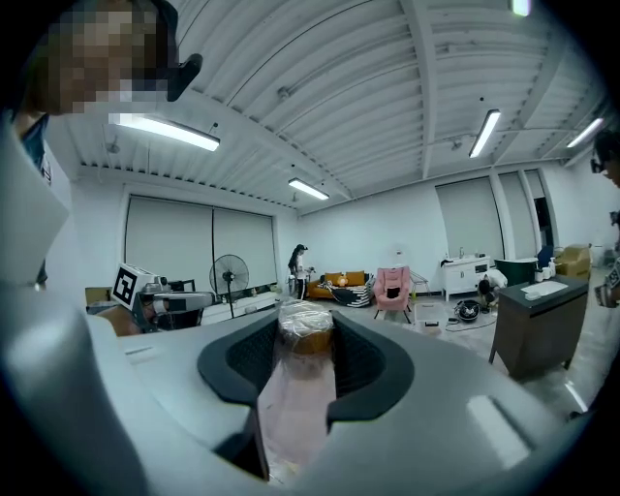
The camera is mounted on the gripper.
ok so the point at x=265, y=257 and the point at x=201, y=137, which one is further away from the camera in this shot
The point at x=265, y=257.
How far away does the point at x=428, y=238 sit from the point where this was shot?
2.88 metres.
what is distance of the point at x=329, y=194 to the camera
4.02 metres.
